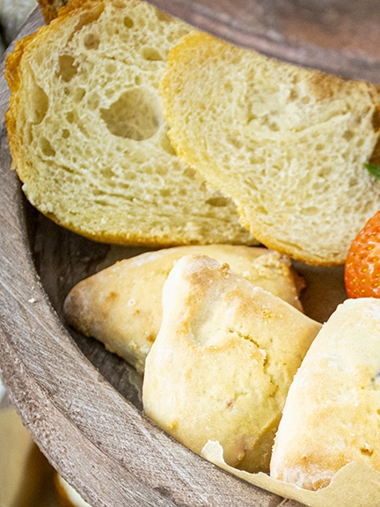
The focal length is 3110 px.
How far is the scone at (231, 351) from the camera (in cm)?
94.0
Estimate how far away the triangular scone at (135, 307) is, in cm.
96.7
